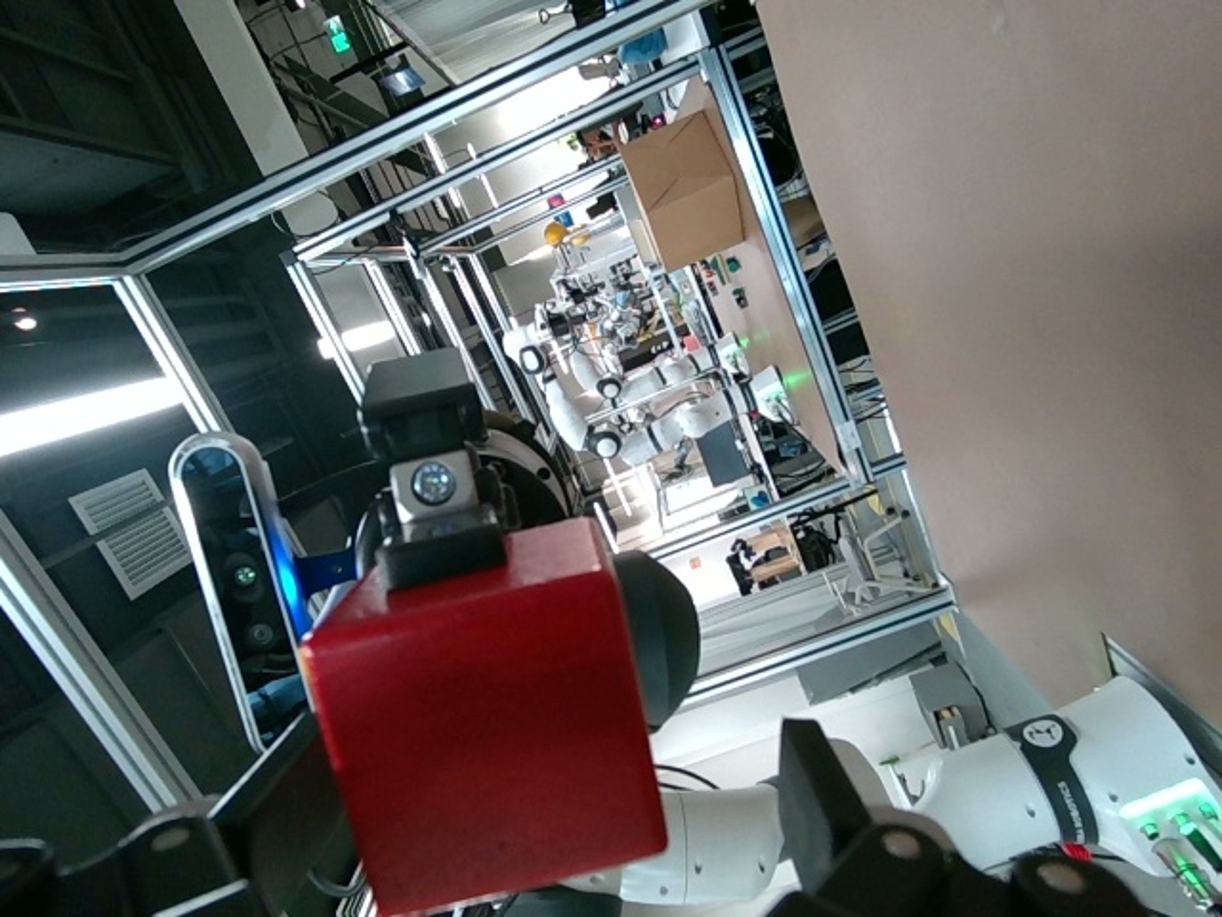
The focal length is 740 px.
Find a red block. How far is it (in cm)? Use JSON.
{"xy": [478, 696], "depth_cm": 12.5}
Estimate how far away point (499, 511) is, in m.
0.154
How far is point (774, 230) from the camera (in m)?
1.854
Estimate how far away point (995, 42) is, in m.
0.584
